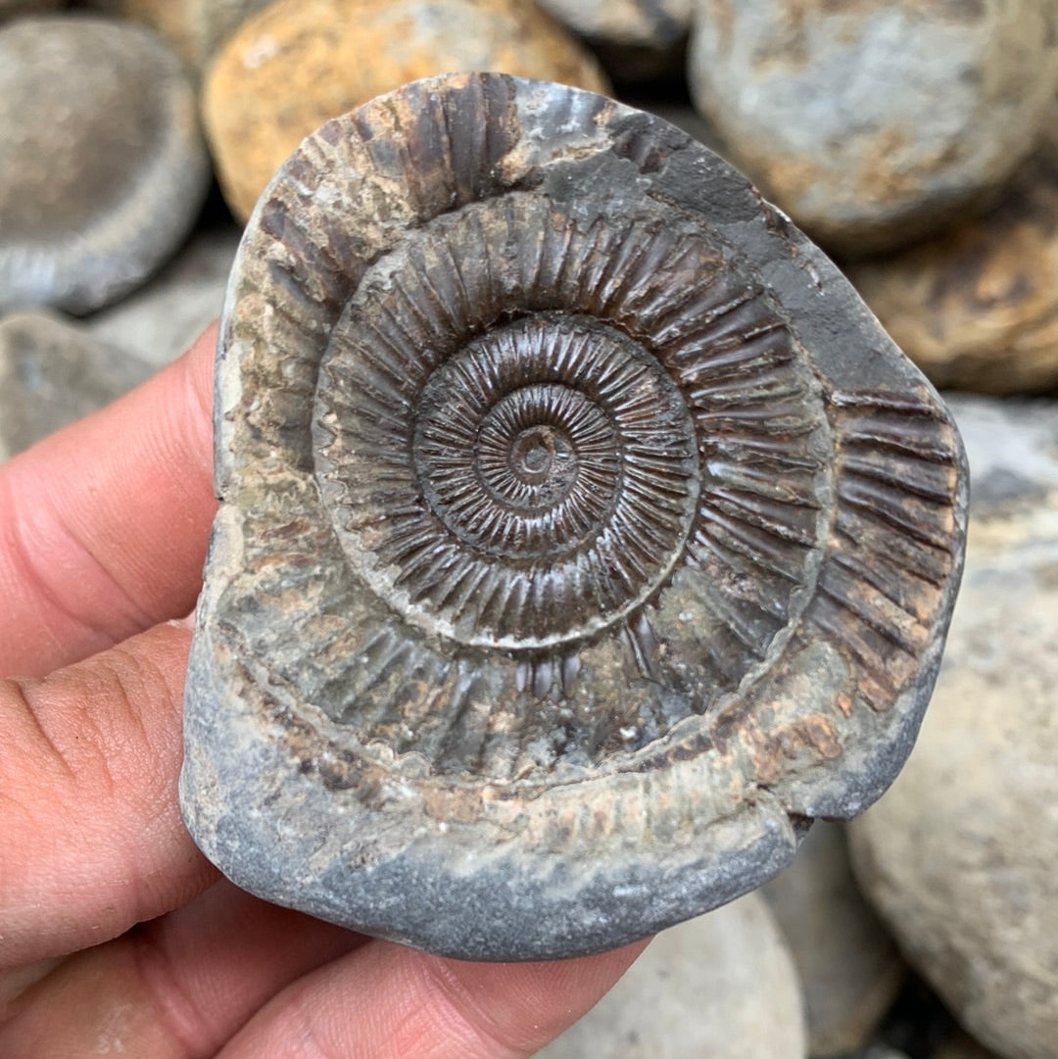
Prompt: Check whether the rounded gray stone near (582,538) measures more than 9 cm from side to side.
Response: No

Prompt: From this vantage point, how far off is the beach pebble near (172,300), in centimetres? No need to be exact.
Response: About 24 cm from the camera.

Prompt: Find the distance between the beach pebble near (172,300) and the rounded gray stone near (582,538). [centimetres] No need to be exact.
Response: That's roughly 12 cm.

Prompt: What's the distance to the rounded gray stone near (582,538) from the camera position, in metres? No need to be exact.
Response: 0.14 m.

